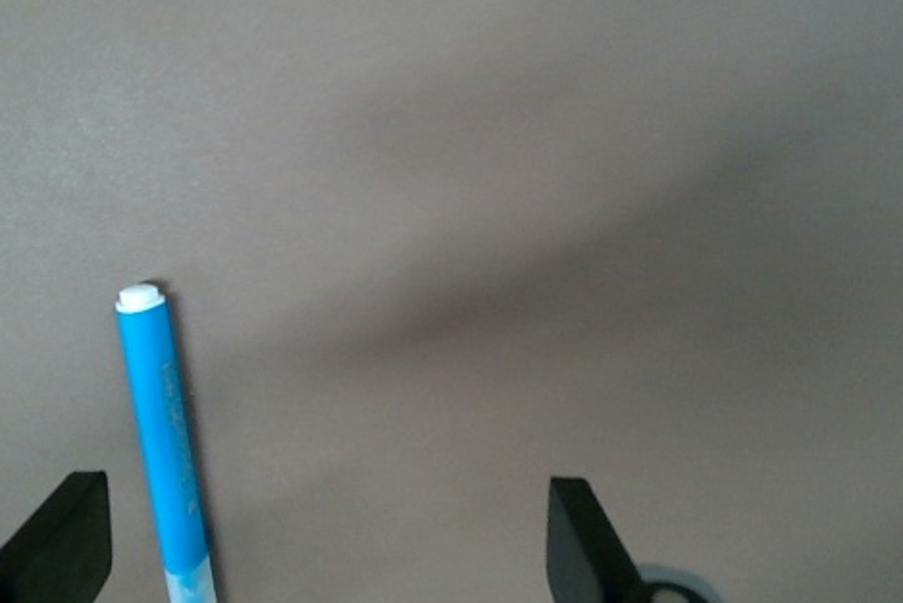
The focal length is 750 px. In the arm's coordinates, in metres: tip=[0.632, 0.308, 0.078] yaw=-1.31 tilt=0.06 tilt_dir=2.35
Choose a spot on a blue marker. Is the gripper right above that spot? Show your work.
Blue marker: pixel (170, 472)
Where the gripper would land: (364, 367)
Error right in the picture ≈ -0.064 m
Error up in the picture ≈ -0.033 m
Picture right, in the arm's axes = (cos(yaw), sin(yaw)) = (cos(-1.31), sin(-1.31)) = (0.258, -0.966)
Picture up, in the arm's axes = (-sin(yaw), cos(yaw)) = (0.966, 0.258)
Move = error right × picture right + error up × picture up = -0.064 × (0.258, -0.966) + (-0.033) × (0.966, 0.258) = (-0.048, 0.053) m
Target = tip + move = (0.632, 0.308) + (-0.048, 0.053) = (0.584, 0.361) m
Distance to move = √((-0.048)² + 0.053²) = 0.072 m
Lined up (within 0.02 m)? 0.072 ≥ 0.02, so no
